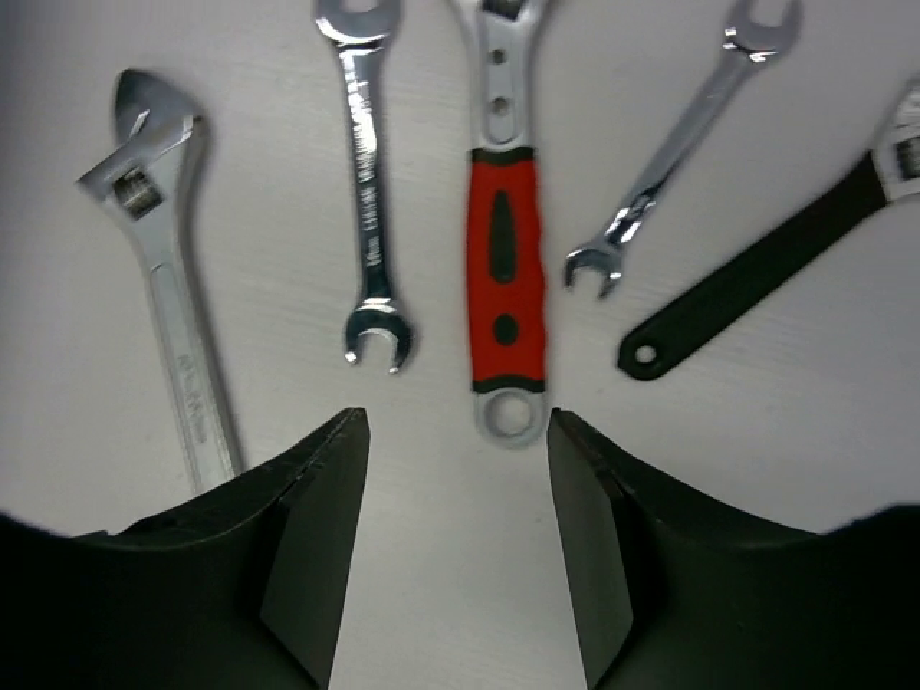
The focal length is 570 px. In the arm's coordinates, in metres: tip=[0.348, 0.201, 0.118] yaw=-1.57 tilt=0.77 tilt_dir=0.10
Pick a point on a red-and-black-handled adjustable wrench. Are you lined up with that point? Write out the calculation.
Red-and-black-handled adjustable wrench: at (506, 283)
Spot straight below the gripper: (482, 369)
Offset right in the image ~ 0.011 m
Offset up in the image ~ 0.037 m
Image right, in the arm's axes = (cos(yaw), sin(yaw)) = (cos(-1.57), sin(-1.57)) = (0.001, -1.000)
Image up, in the arm's axes = (-sin(yaw), cos(yaw)) = (1.000, 0.001)
Move = offset right * image right + offset up * image up = 0.011 * (0.001, -1.000) + 0.037 * (1.000, 0.001) = (0.037, -0.011) m
Goal = tip + move = (0.348, 0.201) + (0.037, -0.011) = (0.385, 0.190) m
Length of the move = sqrt(0.037**2 + (-0.011)**2) = 0.039 m
Lined up (within 0.02 m)? 0.039 >= 0.02, so no
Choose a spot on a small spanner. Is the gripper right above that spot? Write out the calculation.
Small spanner: at (752, 43)
Spot straight below the gripper: (482, 369)
Offset right in the image ~ 0.113 m
Offset up in the image ~ 0.136 m
Image right, in the arm's axes = (cos(yaw), sin(yaw)) = (cos(-1.57), sin(-1.57)) = (0.001, -1.000)
Image up, in the arm's axes = (-sin(yaw), cos(yaw)) = (1.000, 0.001)
Move = offset right * image right + offset up * image up = 0.113 * (0.001, -1.000) + 0.136 * (1.000, 0.001) = (0.136, -0.113) m
Goal = tip + move = (0.348, 0.201) + (0.136, -0.113) = (0.484, 0.088) m
Length of the move = sqrt(0.136**2 + (-0.113)**2) = 0.177 m
Lined up (within 0.02 m)? 0.177 >= 0.02, so no
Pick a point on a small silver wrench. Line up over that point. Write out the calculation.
Small silver wrench: at (141, 183)
Spot straight below the gripper: (482, 369)
Offset right in the image ~ -0.156 m
Offset up in the image ~ 0.086 m
Image right, in the arm's axes = (cos(yaw), sin(yaw)) = (cos(-1.57), sin(-1.57)) = (0.001, -1.000)
Image up, in the arm's axes = (-sin(yaw), cos(yaw)) = (1.000, 0.001)
Move = offset right * image right + offset up * image up = -0.156 * (0.001, -1.000) + 0.086 * (1.000, 0.001) = (0.086, 0.156) m
Goal = tip + move = (0.348, 0.201) + (0.086, 0.156) = (0.434, 0.357) m
Length of the move = sqrt(0.086**2 + 0.156**2) = 0.178 m
Already lined up (within 0.02 m)? 0.178 >= 0.02, so no
